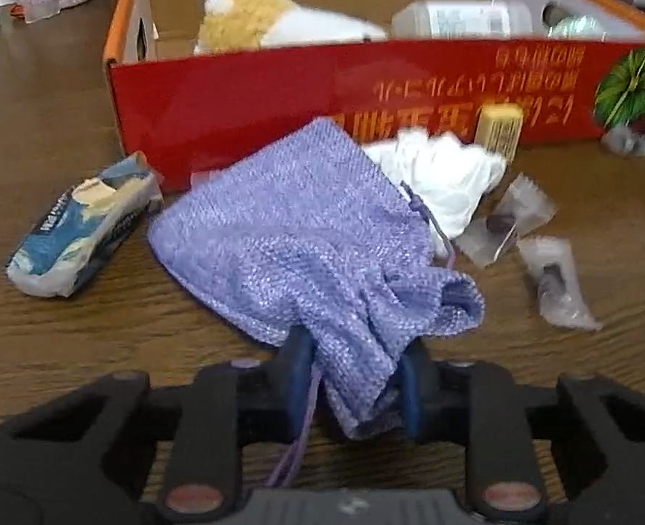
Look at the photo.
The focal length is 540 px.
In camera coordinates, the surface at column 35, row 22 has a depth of 48.3 cm.
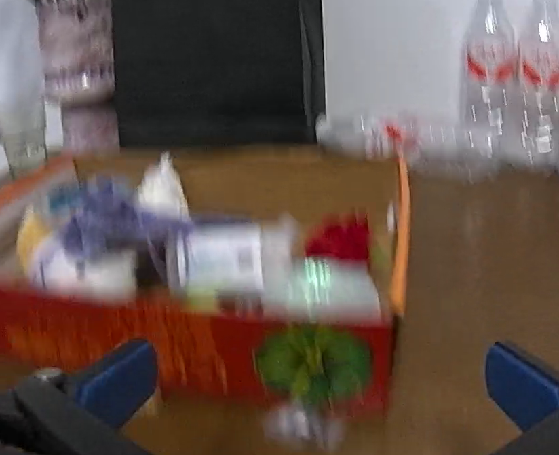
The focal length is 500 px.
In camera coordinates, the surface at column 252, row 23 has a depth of 53.9 cm.
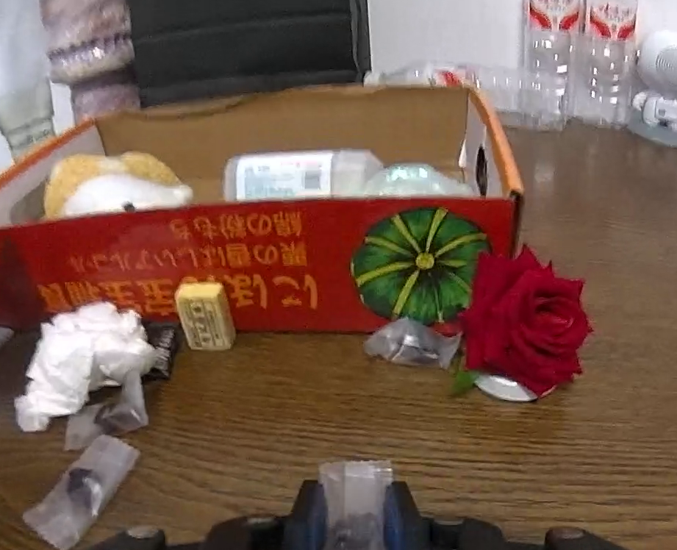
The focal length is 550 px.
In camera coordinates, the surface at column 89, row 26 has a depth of 56.2 cm.
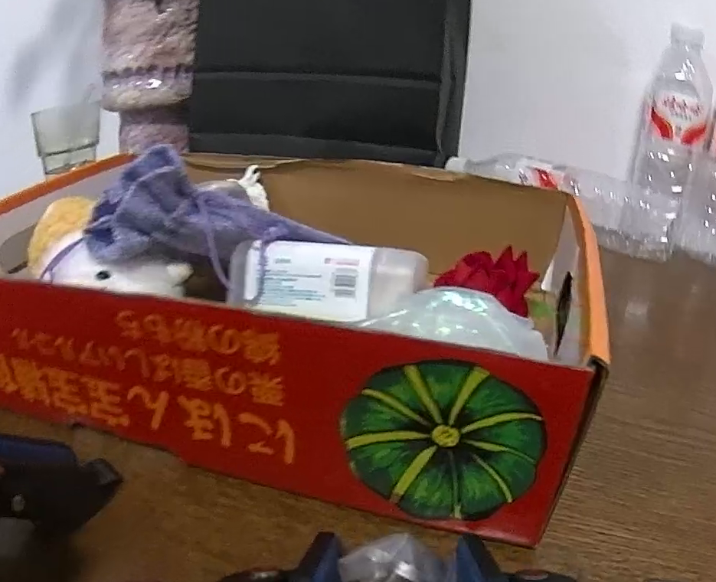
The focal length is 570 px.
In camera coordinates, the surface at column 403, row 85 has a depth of 47.8 cm.
